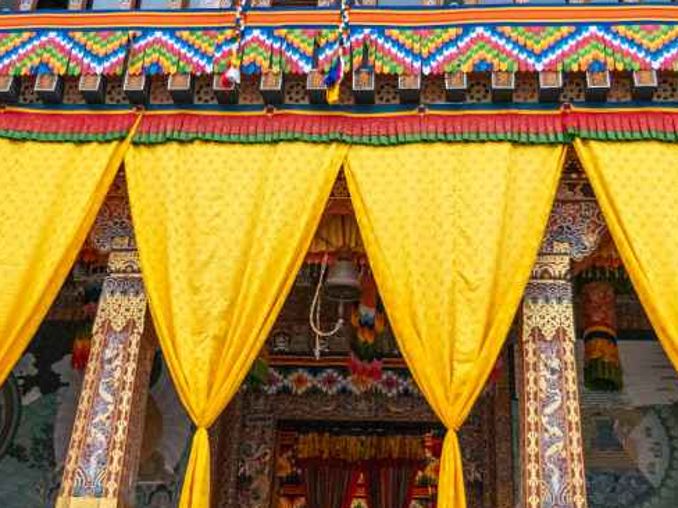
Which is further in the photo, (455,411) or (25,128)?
(25,128)

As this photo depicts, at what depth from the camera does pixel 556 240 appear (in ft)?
25.8

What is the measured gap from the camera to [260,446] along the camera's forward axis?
32.0 feet

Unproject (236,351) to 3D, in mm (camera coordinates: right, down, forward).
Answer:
(-714, 686, 7155)

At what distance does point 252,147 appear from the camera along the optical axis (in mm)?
8094

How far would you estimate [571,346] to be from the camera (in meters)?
7.39

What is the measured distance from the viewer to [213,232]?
7679 mm

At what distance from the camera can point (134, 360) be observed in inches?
302

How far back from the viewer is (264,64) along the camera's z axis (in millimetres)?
8193

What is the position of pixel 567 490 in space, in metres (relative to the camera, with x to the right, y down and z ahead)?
(1.53, 1.59, 6.81)

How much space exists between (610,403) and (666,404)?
524 mm

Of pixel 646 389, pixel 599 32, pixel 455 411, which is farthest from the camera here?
pixel 646 389

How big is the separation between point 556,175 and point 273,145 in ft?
7.34

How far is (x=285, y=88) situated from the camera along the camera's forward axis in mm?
8326

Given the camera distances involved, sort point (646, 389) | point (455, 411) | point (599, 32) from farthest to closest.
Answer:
point (646, 389), point (599, 32), point (455, 411)

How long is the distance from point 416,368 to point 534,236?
1.37 meters

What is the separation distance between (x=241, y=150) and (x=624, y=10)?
3.31 m

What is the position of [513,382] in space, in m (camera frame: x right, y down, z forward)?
(1.68, 1.23, 9.72)

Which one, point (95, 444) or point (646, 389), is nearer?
point (95, 444)

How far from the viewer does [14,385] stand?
10136 millimetres

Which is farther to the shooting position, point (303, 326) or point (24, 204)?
point (303, 326)

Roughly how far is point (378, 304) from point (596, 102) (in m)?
2.56

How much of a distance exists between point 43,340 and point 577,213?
556 cm
